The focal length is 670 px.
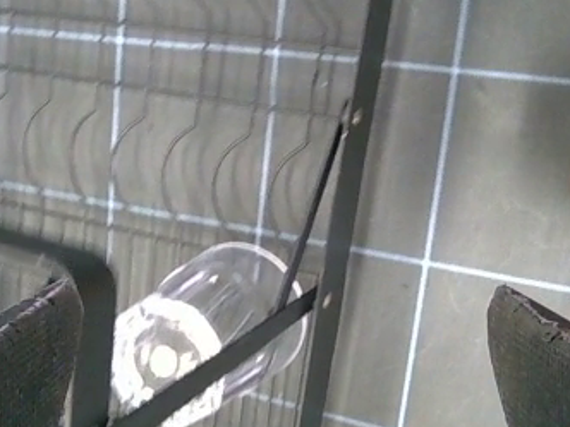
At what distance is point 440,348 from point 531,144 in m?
0.13

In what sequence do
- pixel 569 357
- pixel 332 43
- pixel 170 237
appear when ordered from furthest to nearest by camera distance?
1. pixel 170 237
2. pixel 332 43
3. pixel 569 357

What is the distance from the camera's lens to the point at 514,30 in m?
0.35

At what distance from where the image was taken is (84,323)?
0.17 m

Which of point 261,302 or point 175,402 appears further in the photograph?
point 261,302

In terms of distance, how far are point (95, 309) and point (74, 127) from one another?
314 millimetres

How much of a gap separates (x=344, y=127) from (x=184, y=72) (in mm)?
140

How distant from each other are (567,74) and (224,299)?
210mm

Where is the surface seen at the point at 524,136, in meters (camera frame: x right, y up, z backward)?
(0.128, 0.041, -0.356)

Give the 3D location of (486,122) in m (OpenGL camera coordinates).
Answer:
(0.109, 0.049, -0.362)

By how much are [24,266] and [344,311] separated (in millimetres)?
266

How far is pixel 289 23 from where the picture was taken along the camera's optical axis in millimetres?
392

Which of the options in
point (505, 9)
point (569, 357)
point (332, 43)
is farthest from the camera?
point (332, 43)

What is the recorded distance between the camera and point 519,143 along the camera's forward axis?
357mm

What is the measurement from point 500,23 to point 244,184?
0.17m

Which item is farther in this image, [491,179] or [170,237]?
[170,237]

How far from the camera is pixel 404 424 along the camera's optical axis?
0.40 m

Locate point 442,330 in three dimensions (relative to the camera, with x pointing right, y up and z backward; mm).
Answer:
(91, -67, -387)

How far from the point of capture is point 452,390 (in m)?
0.39

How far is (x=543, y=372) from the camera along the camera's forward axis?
0.12 meters

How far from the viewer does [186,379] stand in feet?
0.72

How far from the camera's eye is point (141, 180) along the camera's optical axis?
0.44 meters

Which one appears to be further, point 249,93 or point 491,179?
point 249,93
